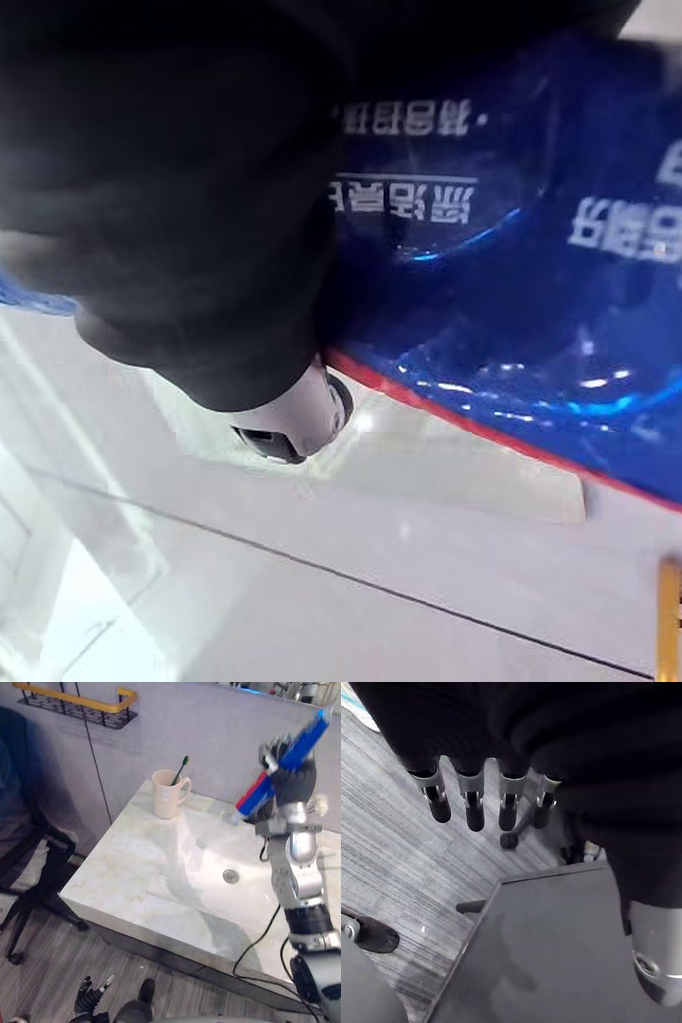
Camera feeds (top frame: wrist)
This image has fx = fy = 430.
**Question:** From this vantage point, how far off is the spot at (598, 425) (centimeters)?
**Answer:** 6.3 cm

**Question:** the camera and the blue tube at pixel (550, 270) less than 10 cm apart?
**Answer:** Yep

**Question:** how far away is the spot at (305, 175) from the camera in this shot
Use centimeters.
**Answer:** 6.4 cm

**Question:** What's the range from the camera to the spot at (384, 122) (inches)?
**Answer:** 2.8 in

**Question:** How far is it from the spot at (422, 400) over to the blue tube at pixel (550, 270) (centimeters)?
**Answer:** 3.4 cm

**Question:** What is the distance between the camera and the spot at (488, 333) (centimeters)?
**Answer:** 7.5 cm

